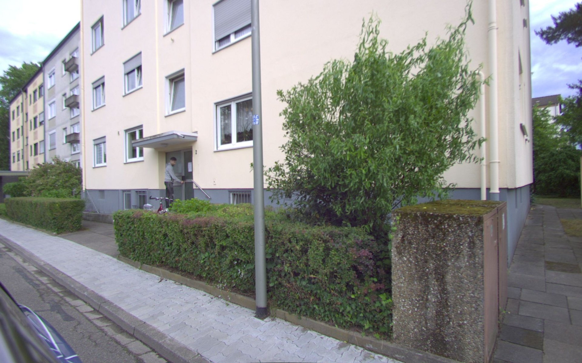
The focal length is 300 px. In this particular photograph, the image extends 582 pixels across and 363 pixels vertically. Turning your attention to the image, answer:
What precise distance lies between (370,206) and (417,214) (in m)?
0.58

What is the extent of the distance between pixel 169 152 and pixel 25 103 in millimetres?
36909

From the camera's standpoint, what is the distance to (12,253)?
24.2 ft

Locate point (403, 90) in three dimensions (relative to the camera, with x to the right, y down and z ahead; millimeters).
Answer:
(1084, -815, 2801)

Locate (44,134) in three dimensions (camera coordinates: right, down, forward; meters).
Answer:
(-23.48, -4.35, 29.30)

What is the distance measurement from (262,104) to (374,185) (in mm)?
1397

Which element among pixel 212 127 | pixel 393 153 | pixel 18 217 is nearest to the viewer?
pixel 393 153

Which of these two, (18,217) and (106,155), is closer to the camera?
(18,217)

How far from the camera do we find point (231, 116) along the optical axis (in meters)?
8.29

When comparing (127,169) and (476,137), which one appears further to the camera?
(127,169)

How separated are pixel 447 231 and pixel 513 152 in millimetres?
1438

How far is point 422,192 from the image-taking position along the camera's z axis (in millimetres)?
2930

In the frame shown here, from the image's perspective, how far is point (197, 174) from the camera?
9.17m

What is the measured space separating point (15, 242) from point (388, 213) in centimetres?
994

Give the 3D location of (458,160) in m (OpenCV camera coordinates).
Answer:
(1.63, -0.18, 2.87)

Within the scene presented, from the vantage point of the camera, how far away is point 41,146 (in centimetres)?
3010

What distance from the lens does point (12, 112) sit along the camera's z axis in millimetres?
40313

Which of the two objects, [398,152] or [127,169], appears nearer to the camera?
[398,152]

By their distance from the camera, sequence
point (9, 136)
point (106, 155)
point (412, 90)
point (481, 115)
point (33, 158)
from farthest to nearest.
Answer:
point (9, 136) > point (33, 158) > point (106, 155) > point (481, 115) > point (412, 90)

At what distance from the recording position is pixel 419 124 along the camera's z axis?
2.68 metres

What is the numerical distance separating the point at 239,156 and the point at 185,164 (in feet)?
10.2

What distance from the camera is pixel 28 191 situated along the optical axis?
17.8 meters

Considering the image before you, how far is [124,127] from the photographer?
12.6 meters
